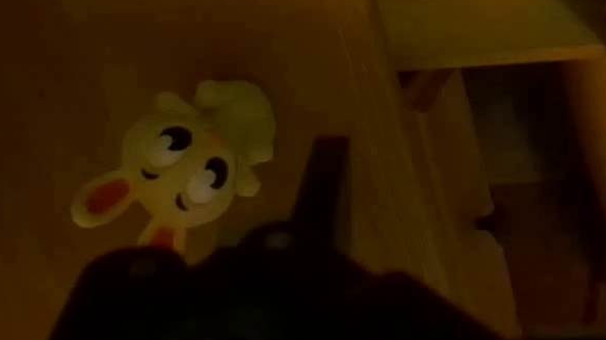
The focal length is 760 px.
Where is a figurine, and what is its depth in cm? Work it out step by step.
Position in the image: (192, 158)
Edges: (131, 126), (230, 206)
Apparent size = sqrt((230 - 131)**2 + (206 - 126)**2) = 127 px
Actual size ~ 6.0 cm
Depth = focal length * actual size / apparent size = 760 * 6.0 / 127 = 35.9 cm
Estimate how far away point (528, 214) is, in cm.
117.7
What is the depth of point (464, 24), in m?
0.479
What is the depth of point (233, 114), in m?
0.394
